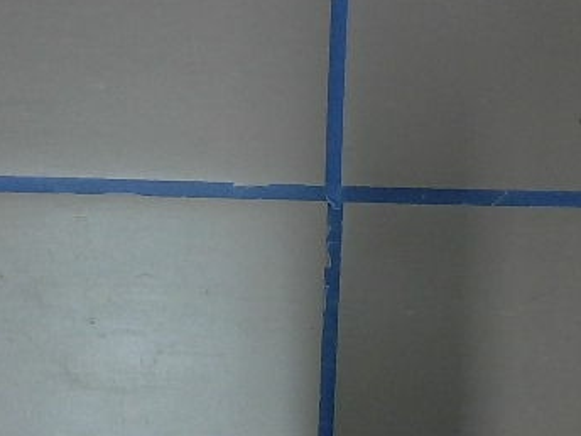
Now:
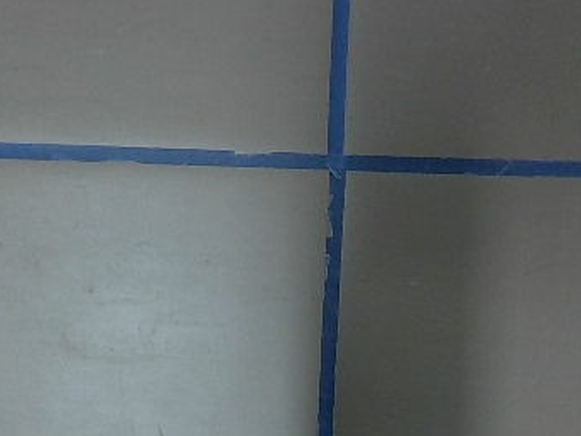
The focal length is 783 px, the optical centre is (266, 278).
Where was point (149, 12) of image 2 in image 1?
[148, 48]
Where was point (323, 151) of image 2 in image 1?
[321, 182]
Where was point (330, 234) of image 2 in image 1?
[328, 264]
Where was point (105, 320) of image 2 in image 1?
[106, 350]
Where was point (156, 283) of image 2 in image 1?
[156, 313]
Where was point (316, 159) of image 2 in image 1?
[314, 190]
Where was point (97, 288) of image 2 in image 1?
[98, 319]
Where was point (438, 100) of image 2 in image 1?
[434, 132]
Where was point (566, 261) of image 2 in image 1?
[562, 289]
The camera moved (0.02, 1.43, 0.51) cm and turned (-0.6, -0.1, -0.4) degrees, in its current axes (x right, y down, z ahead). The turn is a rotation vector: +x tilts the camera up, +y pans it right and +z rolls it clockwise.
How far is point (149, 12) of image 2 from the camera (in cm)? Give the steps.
Same point in image 1: (148, 48)
Lens distortion: small
Without the rotation = (148, 48) rotated by (0.6, 0.1, 0.4) degrees = (151, 38)
Disparity in y = 38 - 12 = 26 px
Pixels from centre = 38 - 278 = -240 px
Depth = (focal length * move down - pixels from centre * move ahead) / disparity = (783 * 1.43 - (-240) * 0.51) / 26 = (1119.69 - (-122.4)) / 26 = 1242.09 / 26 = 47.8 cm
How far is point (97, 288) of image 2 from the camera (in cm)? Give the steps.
Same point in image 1: (98, 319)
Lens distortion: small
Without the rotation = (98, 319) rotated by (0.6, 0.1, 0.4) degrees = (99, 310)
Disparity in y = 310 - 288 = 22 px
Pixels from centre = 310 - 278 = 32 px
Depth = (focal length * move down - pixels from centre * move ahead) / disparity = (783 * 1.43 - 32 * 0.51) / 22 = (1119.69 - 16.32) / 22 = 1103.37 / 22 = 50.2 cm
